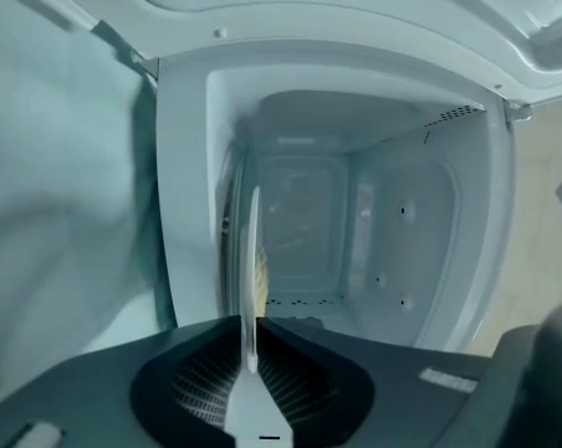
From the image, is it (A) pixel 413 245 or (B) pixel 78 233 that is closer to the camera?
(B) pixel 78 233

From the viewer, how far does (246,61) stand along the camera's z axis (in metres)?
0.066

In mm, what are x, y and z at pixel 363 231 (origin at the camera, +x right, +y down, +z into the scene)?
(146, 13, 324)

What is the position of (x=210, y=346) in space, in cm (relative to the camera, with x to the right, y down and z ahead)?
(-2.8, 5.2, 6.7)

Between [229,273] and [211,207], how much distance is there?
0.186 feet

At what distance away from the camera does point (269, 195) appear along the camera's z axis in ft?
1.083

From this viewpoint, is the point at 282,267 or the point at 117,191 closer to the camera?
the point at 117,191

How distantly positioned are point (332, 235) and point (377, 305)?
15.1cm

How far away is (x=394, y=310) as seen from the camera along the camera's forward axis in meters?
0.226

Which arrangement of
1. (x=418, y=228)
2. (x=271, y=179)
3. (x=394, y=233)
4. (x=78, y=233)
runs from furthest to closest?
(x=271, y=179) > (x=394, y=233) > (x=418, y=228) > (x=78, y=233)

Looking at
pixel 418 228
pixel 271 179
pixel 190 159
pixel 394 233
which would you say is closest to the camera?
pixel 190 159

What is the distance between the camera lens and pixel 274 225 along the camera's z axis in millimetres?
346

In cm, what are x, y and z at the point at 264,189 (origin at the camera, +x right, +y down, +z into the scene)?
(-2.9, -6.1, 32.5)

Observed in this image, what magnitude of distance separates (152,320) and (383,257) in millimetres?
294

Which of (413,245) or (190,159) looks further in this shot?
(413,245)

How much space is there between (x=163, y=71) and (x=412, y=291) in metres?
0.297

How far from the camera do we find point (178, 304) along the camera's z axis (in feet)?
0.313

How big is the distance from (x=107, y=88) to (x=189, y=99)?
3.9 centimetres

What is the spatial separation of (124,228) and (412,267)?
27.7 cm

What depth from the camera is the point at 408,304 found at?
20.4cm

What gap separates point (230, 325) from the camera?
0.087 m

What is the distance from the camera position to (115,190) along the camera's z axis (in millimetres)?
66

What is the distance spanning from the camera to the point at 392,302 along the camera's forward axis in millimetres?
235
